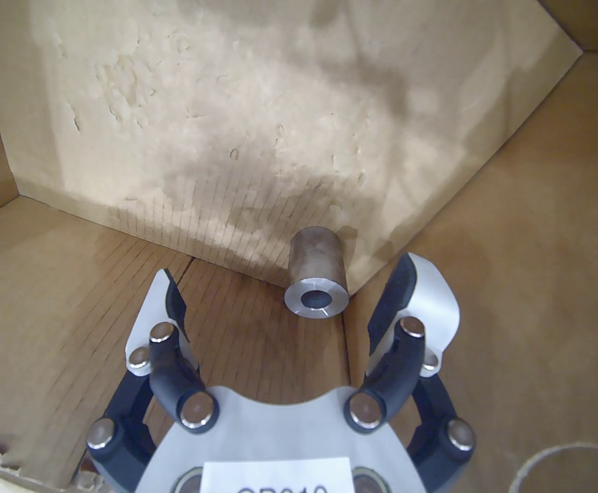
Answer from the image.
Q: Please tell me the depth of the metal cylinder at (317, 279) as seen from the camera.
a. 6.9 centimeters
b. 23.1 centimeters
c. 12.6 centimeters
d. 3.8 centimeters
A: c
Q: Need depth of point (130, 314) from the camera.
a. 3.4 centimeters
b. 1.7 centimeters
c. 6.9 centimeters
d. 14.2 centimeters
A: d
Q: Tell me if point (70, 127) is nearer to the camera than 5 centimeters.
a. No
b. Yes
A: a
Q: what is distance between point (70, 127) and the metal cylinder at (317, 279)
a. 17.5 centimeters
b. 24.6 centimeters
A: a
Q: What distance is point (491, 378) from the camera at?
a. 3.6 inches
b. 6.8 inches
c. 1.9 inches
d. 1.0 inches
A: a
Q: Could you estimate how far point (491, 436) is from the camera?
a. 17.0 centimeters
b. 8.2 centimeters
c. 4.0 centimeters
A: b
